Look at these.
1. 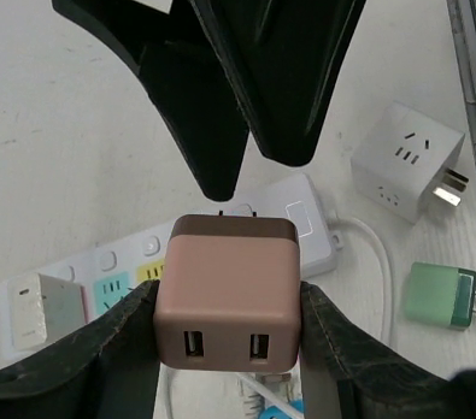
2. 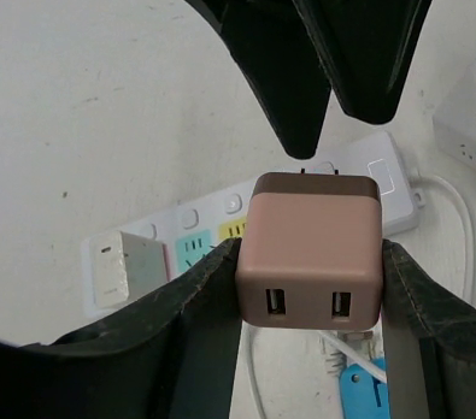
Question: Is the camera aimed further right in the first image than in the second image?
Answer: yes

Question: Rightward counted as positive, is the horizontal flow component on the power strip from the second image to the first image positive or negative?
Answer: negative

